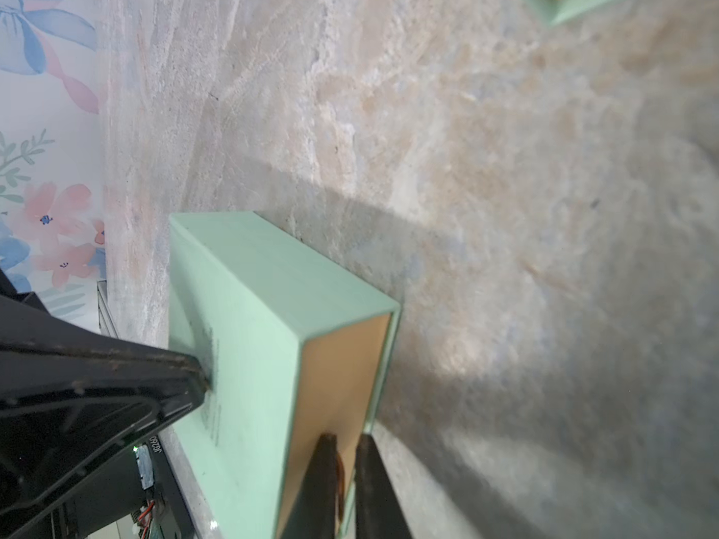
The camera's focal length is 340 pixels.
I'd like the distance from the camera to the surface at (248, 488).
Options: 0.161m | 0.243m | 0.106m | 0.070m
Answer: 0.106m
I'd like the distance from the camera to the surface at (351, 422).
Options: 0.105m | 0.035m | 0.050m | 0.073m
Answer: 0.105m
I'd like the distance from the camera to the surface at (505, 236).
Options: 0.078m | 0.166m | 0.017m | 0.036m
Answer: 0.078m
I'd like the distance from the camera to the surface at (10, 143).
Options: 0.252m | 0.418m | 0.693m
Answer: 0.418m
I'd like the distance from the camera to the surface at (348, 29).
Options: 0.496m | 0.105m | 0.048m | 0.228m
Answer: 0.105m
I'd like the distance from the camera to the surface at (438, 508).
Options: 0.031m | 0.098m | 0.055m
Answer: 0.098m
